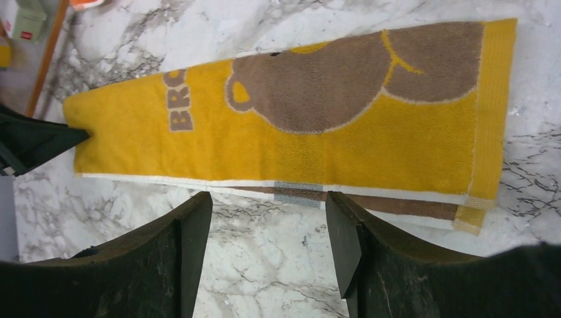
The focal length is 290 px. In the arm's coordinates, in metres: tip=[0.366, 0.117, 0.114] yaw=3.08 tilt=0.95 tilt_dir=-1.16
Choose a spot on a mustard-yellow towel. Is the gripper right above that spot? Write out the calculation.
Mustard-yellow towel: pixel (363, 115)
Where the gripper would land: (334, 177)
Gap right in the picture: about 0.023 m
Gap up in the picture: about 0.047 m
Picture right, in the arm's axes = (cos(yaw), sin(yaw)) = (cos(3.08), sin(3.08)) = (-0.998, 0.062)
Picture up, in the arm's axes = (-sin(yaw), cos(yaw)) = (-0.062, -0.998)
Move = gap right * picture right + gap up * picture up = 0.023 * (-0.998, 0.062) + 0.047 * (-0.062, -0.998) = (-0.026, -0.045) m
Target = tip + move = (0.366, 0.117) + (-0.026, -0.045) = (0.340, 0.072) m
Length of the move = sqrt((-0.026)^2 + (-0.045)^2) = 0.052 m
Lined up (within 0.02 m)? 0.052 >= 0.02, so no
